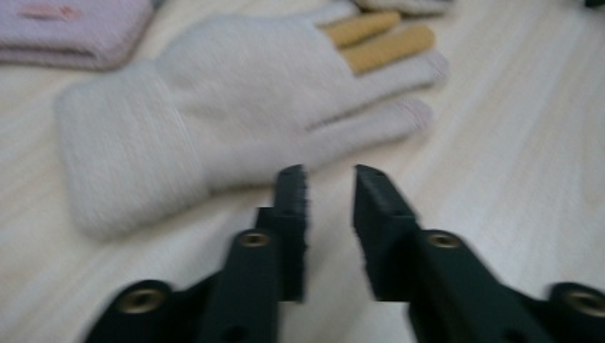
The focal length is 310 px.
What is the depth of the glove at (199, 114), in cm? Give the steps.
Real size ≈ 19.4 cm
Edges: (65, 160), (430, 37)
Apparent size = √((430 − 65)² + (160 − 37)²) = 385 px
Distance = focal length × real size ÷ apparent size = 310 × 19.4 ÷ 385 = 15.6 cm
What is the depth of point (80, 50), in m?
0.158
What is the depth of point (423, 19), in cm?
20.1
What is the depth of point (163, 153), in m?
0.130
